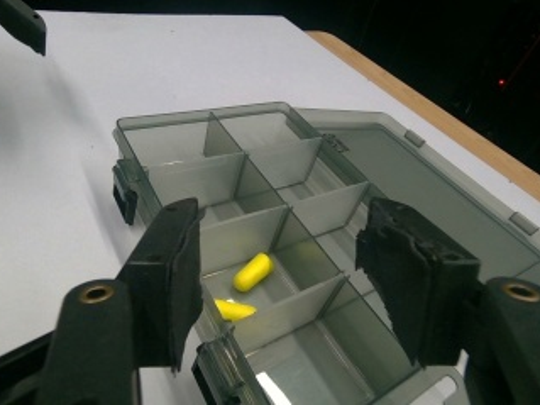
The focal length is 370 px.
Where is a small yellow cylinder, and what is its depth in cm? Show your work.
Location: (253, 273)
Opposite edges: (236, 289), (268, 258)
Size in the image = √((268 - 236)² + (289 - 258)²) = 45 px
True size ≈ 2.4 cm
Distance = focal length · true size / size in the image = 370 · 2.4 / 45 = 19.7 cm
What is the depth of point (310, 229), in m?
0.23
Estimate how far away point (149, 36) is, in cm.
41.8
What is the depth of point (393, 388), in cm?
13.8
